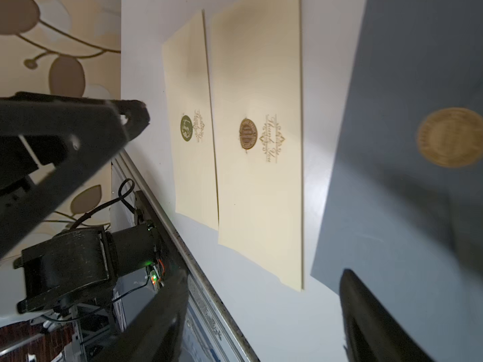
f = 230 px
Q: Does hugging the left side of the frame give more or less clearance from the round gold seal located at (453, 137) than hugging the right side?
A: More.
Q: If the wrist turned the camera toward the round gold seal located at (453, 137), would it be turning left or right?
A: Right.
